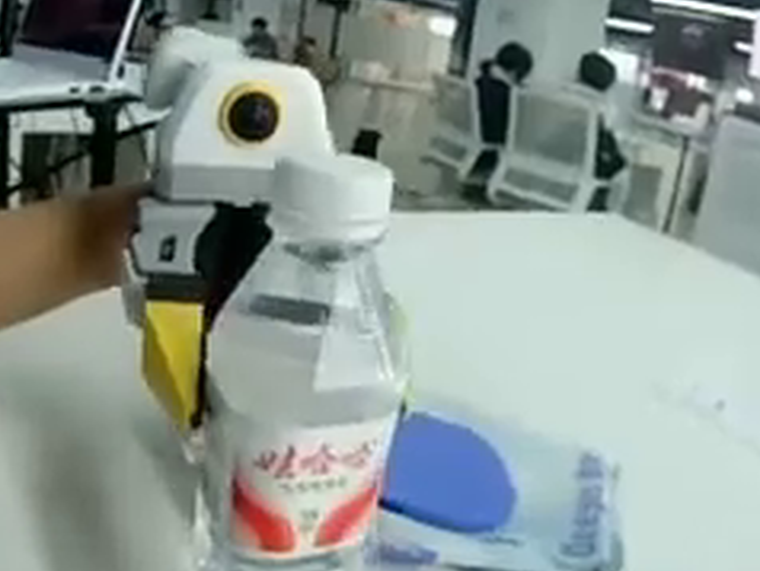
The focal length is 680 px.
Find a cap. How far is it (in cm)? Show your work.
Location: (327, 196)
Opposite edges: (273, 197), (391, 197)
Apparent size = 391 - 273 = 118 px
Real size ≈ 3.1 cm
Depth = focal length · real size / apparent size = 680 · 3.1 / 118 = 17.9 cm
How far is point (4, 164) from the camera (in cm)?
155.5
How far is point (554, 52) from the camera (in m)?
4.38
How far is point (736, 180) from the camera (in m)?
1.23
